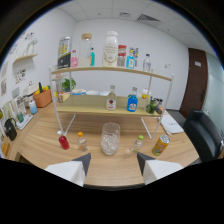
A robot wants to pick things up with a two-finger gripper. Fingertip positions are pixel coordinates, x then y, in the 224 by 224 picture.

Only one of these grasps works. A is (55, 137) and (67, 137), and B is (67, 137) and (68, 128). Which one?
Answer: A

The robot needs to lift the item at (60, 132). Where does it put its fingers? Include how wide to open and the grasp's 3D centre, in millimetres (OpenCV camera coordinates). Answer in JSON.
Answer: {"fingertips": [[57, 139], [65, 135]], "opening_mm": 41, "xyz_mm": [-214, 105, 314]}

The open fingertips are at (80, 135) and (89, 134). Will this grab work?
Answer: No

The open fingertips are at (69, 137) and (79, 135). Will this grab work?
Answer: No

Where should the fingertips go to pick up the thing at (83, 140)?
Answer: [[74, 138], [87, 141]]

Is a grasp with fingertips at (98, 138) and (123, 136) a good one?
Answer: Yes

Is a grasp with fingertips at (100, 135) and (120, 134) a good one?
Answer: Yes

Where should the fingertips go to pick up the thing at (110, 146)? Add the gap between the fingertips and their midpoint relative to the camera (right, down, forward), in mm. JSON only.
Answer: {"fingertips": [[99, 133], [122, 134]], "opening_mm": 83, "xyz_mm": [-4, 78, 311]}

